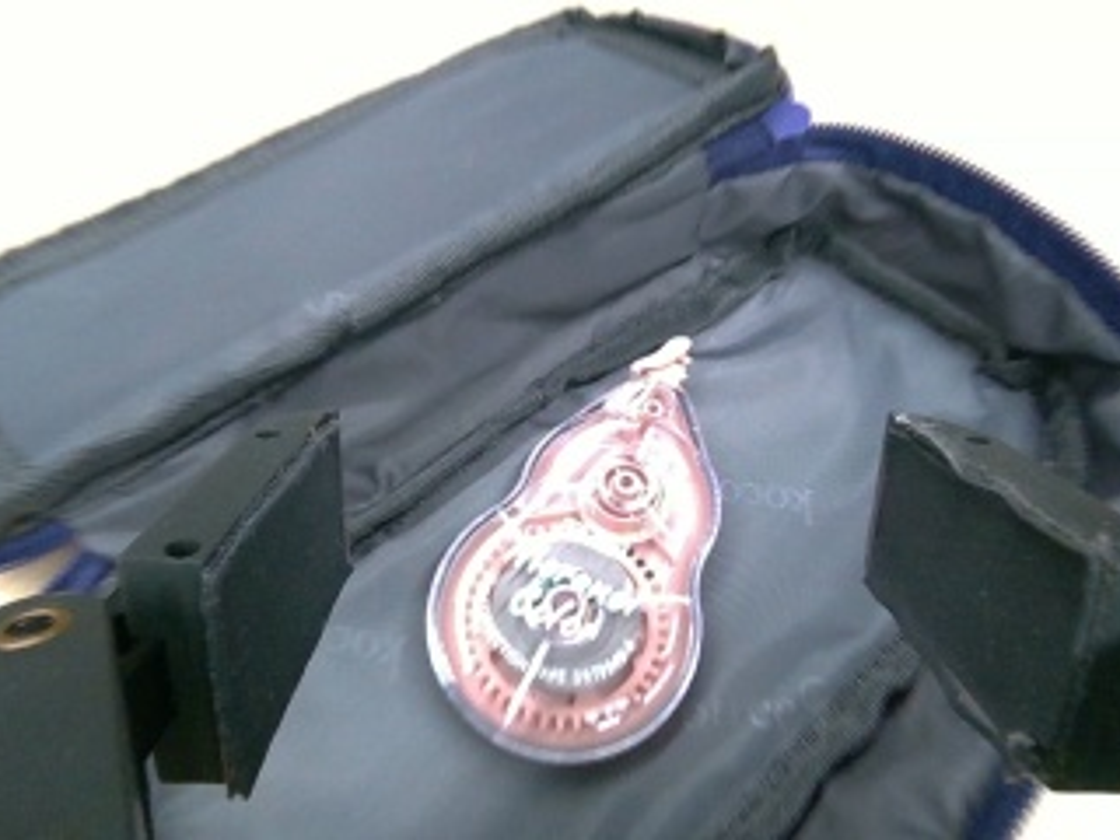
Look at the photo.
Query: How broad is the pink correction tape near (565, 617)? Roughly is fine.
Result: That'd be about 49 mm.
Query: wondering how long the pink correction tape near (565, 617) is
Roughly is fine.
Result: It's about 73 mm long.
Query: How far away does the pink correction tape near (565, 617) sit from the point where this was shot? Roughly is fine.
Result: Maybe 153 mm.
